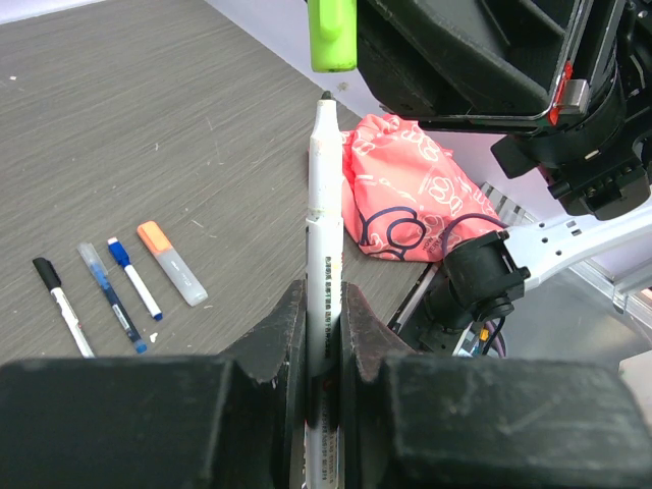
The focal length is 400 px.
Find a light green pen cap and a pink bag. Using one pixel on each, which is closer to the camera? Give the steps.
Light green pen cap: pixel (331, 17), depth ≈ 8.8 cm
Pink bag: pixel (405, 188), depth ≈ 56.7 cm
Comparison: 8.8 < 56.7
Closer to the camera: light green pen cap
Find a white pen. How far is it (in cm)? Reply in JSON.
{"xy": [324, 223], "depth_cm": 10.2}
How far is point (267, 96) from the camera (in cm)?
68.0
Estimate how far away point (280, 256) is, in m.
0.52
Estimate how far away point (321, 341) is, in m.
0.11
